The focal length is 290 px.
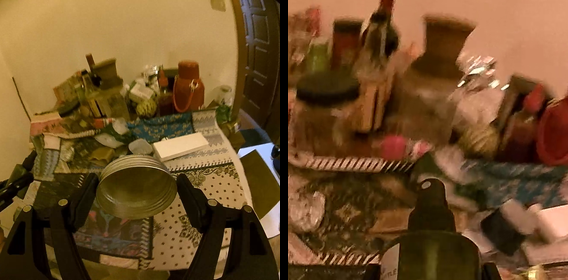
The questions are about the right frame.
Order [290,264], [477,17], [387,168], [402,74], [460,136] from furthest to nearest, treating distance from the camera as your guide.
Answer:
[477,17] > [460,136] > [402,74] > [387,168] > [290,264]

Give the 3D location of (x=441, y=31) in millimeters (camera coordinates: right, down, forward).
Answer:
(18, -158, 392)

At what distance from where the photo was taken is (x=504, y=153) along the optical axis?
20.68 inches

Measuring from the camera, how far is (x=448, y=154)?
0.41m

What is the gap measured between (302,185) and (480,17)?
21.10 inches

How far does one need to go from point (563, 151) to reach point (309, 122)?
1.353ft

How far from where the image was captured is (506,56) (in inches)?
27.78

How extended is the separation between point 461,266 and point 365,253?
0.854ft

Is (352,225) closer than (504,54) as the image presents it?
Yes

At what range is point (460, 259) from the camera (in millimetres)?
88

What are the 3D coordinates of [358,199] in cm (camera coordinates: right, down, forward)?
(-9.8, 8.2, 38.8)

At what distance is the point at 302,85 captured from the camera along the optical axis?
13.67 inches

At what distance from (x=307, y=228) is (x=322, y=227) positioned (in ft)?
0.09

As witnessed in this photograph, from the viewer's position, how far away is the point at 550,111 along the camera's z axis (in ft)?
1.60

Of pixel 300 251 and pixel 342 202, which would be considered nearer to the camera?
pixel 300 251

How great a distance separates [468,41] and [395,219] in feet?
1.59

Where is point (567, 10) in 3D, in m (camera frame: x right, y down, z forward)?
(0.363, -0.367, 0.650)

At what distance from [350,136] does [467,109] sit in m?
0.25

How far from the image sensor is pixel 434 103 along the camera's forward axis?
0.44m

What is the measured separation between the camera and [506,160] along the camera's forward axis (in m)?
0.53

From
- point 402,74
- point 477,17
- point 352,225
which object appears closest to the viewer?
point 352,225

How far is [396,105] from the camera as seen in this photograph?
1.551 ft
